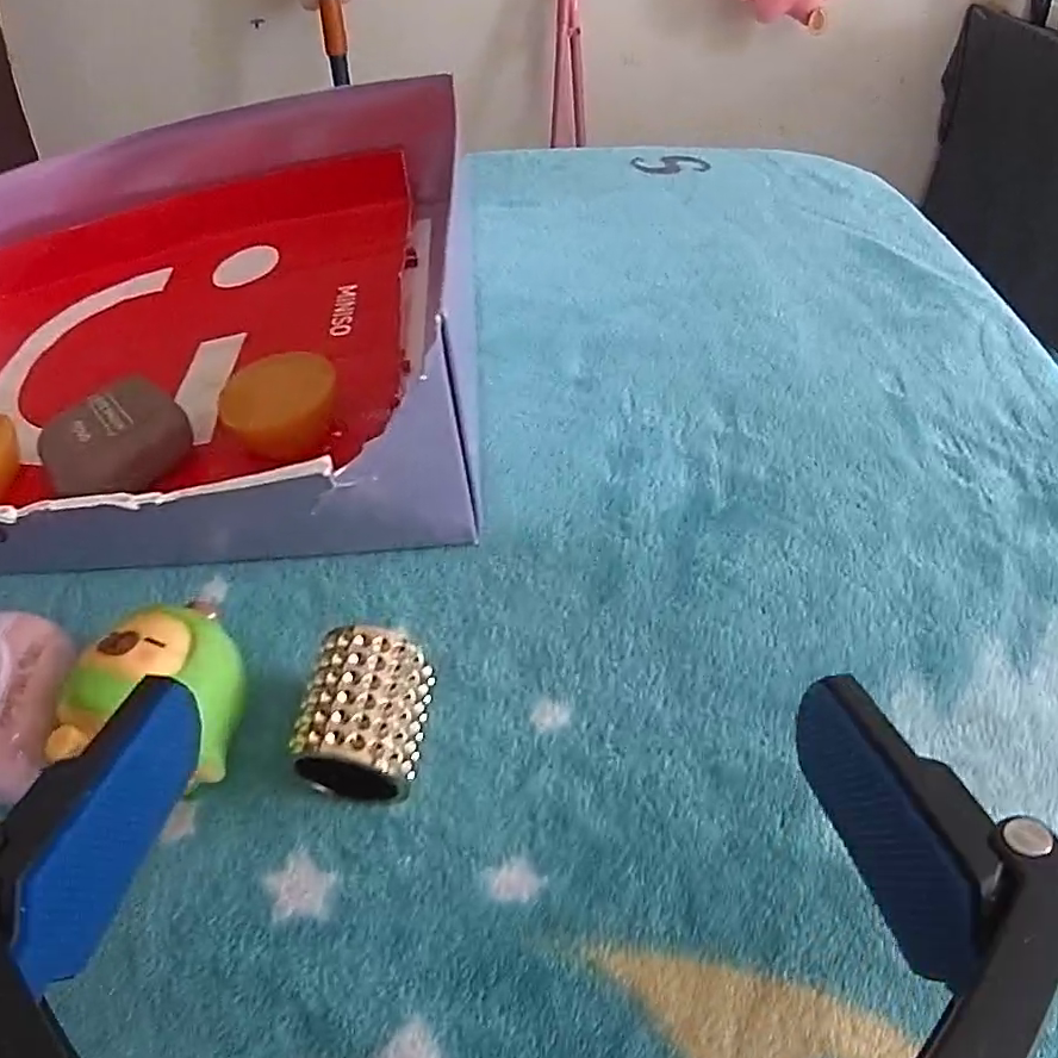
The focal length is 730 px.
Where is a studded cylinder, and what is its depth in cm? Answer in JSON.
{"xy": [366, 714], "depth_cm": 12.9}
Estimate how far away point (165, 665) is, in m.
0.130
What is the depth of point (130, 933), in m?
0.116
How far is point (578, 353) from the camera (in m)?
0.242
